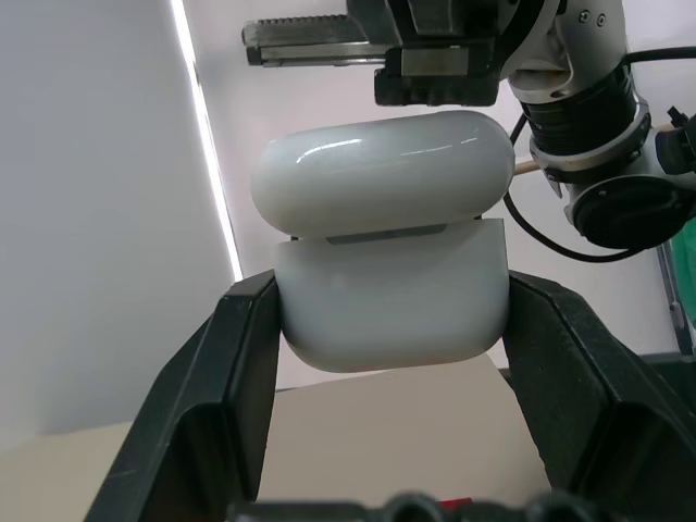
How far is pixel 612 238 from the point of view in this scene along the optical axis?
27.4cm

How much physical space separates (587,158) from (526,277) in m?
0.206

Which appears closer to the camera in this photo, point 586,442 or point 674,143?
point 586,442

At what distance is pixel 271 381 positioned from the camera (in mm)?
88

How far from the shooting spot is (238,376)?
6.3 cm

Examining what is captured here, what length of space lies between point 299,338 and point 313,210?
29mm

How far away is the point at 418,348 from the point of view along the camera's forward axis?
0.291 ft

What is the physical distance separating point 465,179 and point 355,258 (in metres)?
0.027

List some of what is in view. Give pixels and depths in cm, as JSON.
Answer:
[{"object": "white case", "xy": [386, 273], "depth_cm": 8.8}]

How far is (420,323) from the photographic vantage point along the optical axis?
8.7 cm

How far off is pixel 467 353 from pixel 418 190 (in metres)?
0.036

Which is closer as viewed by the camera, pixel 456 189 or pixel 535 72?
pixel 456 189

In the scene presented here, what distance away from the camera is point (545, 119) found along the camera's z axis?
24.6 cm

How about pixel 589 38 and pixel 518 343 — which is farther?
pixel 589 38

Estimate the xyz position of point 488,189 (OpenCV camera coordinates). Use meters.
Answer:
(0.026, -0.014, 0.080)

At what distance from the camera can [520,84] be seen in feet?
0.753

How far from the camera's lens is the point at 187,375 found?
0.063 metres

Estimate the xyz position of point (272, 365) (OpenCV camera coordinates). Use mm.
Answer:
(-16, 22, 90)
